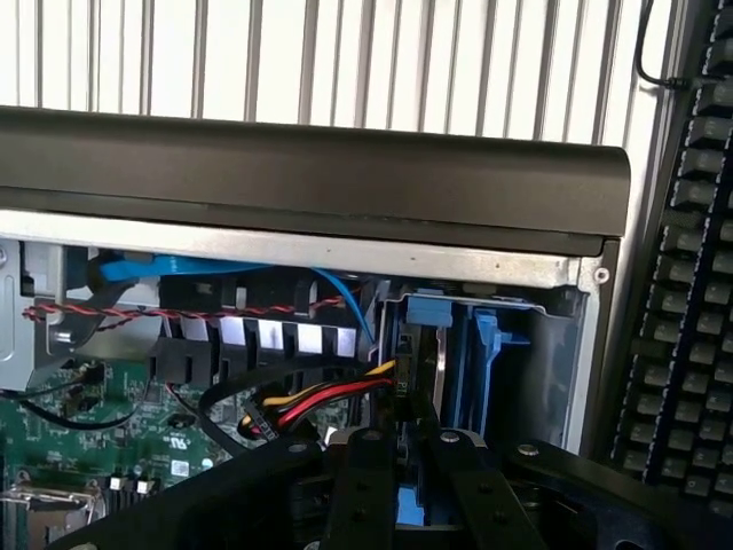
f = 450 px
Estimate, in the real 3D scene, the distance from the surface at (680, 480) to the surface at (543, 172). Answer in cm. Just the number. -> 26.5
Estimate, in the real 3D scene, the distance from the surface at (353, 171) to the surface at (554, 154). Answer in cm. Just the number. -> 6.7
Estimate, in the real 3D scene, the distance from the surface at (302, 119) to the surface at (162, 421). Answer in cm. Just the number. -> 24.5
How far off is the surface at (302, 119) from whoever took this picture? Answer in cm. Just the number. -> 32.7
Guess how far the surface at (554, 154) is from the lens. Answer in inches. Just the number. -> 5.8
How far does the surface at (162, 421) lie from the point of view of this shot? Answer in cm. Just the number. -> 33.2
